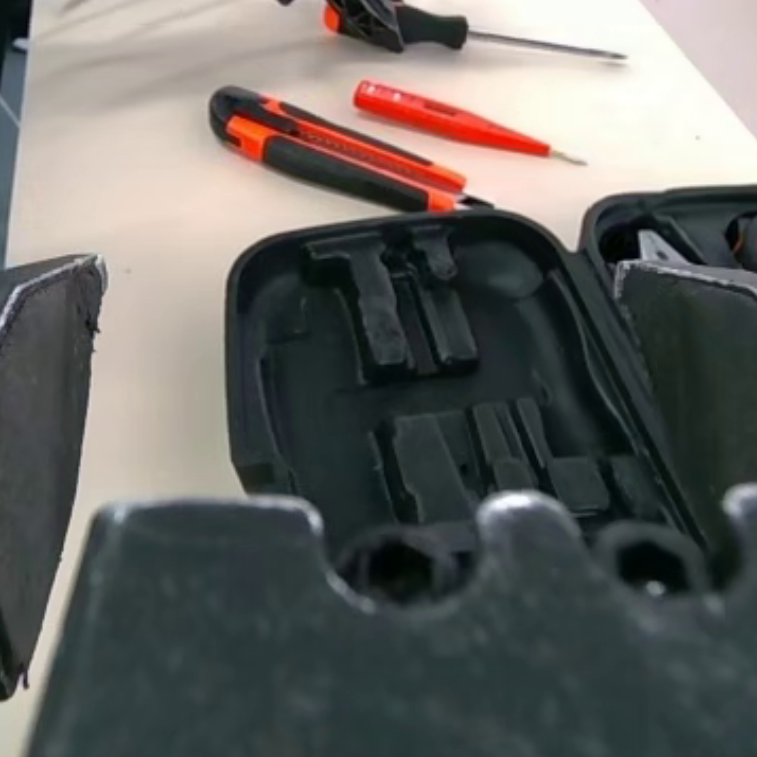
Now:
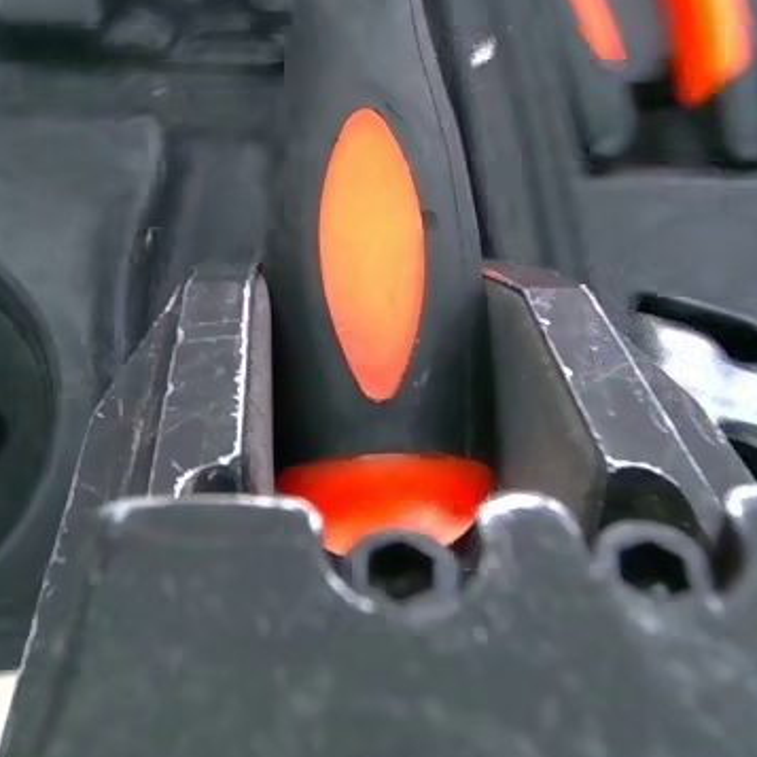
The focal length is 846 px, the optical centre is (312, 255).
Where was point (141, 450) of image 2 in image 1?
on the gripper
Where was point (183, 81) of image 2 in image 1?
hidden
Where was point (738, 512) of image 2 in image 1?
on the gripper
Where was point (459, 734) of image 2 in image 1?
on the gripper
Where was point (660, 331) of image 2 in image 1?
out of view
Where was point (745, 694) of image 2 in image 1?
on the gripper
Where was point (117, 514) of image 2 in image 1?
on the gripper
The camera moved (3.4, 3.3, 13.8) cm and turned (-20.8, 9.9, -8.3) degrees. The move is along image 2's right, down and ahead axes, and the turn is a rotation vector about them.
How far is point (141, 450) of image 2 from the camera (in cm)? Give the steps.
Match in image 1: it moves with the camera, so can't triangulate
Depth by eye ≈ 6.1 cm
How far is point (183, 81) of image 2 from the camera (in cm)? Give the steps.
Match in image 1: hidden, so can't triangulate
Depth by eye ≈ 15.6 cm
